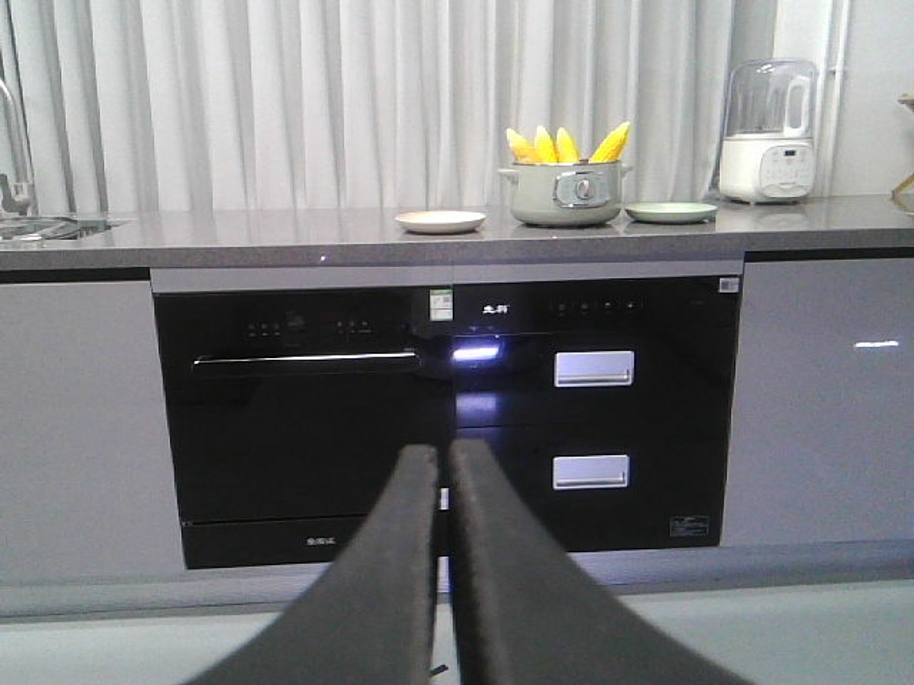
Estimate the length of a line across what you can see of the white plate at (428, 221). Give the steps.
True span ≈ 17.6 cm
Edge pixels: (397, 221), (481, 221)
Span in the image = 481 − 397 = 84 px
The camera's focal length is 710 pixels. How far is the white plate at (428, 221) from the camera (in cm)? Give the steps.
Depth = focal length × true span / span in the image = 710 × 17.6 / 84 = 148.8 cm
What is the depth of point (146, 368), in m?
1.396
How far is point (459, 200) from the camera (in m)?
1.994
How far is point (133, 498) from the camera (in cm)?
146.7
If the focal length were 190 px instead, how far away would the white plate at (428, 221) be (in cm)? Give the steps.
Depth = focal length × true span / span in the image = 190 × 17.6 / 84 = 39.8 cm
